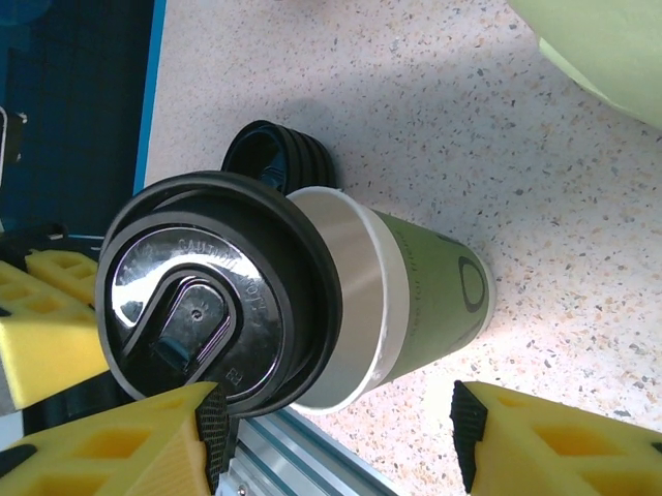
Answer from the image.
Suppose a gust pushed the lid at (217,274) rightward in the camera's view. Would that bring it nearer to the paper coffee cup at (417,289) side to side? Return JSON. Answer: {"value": "yes"}
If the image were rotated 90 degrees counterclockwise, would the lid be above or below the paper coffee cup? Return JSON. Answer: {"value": "below"}
